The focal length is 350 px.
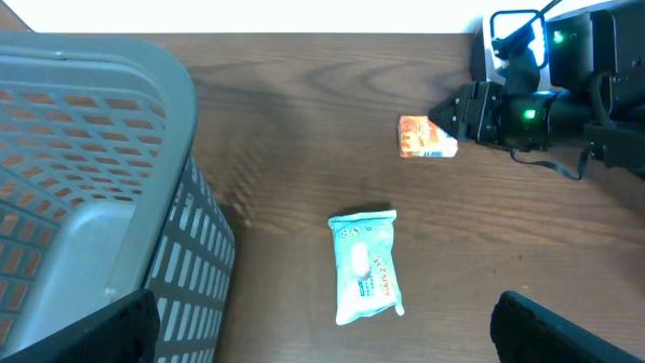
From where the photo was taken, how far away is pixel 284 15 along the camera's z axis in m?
0.58

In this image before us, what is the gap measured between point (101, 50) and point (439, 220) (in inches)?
15.60

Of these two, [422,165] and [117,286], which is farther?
[422,165]

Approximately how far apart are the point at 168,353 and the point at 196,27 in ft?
1.79

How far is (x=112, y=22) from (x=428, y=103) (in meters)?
0.56

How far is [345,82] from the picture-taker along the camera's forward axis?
55.4 cm

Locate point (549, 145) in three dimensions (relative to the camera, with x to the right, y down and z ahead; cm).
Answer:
(24.0, -3.8, 36.9)

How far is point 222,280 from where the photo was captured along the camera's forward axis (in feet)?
1.24

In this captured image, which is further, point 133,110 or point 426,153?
point 426,153

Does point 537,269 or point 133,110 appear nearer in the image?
point 133,110

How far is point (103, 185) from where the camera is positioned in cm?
40.9

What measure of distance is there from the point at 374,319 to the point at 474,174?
236 millimetres

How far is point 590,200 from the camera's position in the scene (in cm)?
45.3

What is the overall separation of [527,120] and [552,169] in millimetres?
152

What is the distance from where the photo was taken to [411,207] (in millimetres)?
463

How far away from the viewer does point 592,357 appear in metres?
0.06

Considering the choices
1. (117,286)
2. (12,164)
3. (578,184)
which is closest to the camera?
(117,286)

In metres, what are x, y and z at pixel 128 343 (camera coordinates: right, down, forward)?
(-0.047, 0.039, 0.084)

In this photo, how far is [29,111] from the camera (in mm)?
286

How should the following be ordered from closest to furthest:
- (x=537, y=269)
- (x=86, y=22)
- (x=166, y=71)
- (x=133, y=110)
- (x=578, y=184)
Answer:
(x=166, y=71) < (x=133, y=110) < (x=537, y=269) < (x=578, y=184) < (x=86, y=22)

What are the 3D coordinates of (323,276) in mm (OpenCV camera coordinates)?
(1, 117, 434)

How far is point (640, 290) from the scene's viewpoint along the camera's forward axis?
405mm
